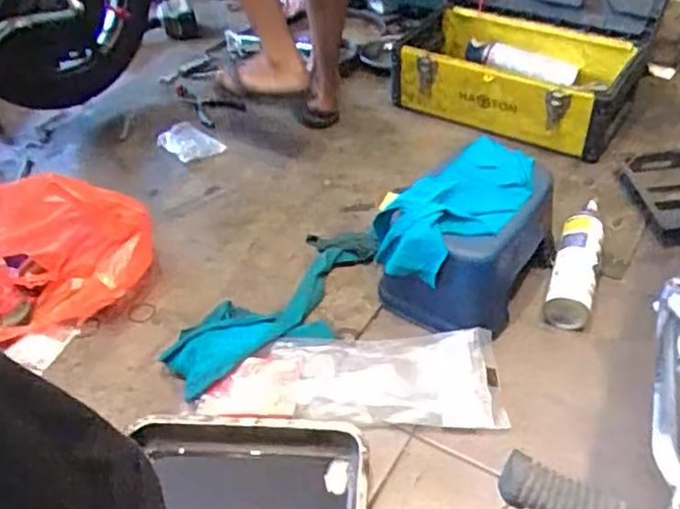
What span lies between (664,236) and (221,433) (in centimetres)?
81.3

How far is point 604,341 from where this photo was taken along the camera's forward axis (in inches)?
39.95

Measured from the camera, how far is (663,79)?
156.1 centimetres

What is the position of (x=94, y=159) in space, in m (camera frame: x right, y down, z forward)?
(-0.581, -0.225, 1.607)

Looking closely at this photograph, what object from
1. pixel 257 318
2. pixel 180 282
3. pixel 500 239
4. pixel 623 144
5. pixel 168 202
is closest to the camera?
pixel 500 239

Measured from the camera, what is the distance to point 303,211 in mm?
1328

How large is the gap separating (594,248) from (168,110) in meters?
1.199

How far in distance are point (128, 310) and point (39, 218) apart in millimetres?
230

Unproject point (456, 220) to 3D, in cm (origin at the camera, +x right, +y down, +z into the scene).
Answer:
(17.2, -5.1, 99.8)

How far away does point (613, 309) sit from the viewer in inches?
41.21

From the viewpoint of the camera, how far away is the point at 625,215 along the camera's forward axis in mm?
1213

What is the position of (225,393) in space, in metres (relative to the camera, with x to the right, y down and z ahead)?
(-0.161, 0.196, 0.956)

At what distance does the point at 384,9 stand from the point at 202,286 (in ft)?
3.385

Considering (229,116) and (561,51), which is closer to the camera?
(561,51)

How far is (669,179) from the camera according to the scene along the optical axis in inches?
49.21

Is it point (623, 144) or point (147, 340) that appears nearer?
point (147, 340)

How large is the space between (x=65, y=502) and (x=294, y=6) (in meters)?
1.993

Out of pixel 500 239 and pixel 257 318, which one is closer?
pixel 500 239

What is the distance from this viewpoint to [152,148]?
1.586 meters

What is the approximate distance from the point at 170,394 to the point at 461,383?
0.426m

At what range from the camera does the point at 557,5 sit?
143.1 centimetres

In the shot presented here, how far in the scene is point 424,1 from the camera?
1758mm

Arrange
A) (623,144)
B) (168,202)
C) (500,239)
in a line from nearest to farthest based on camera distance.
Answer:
(500,239)
(623,144)
(168,202)
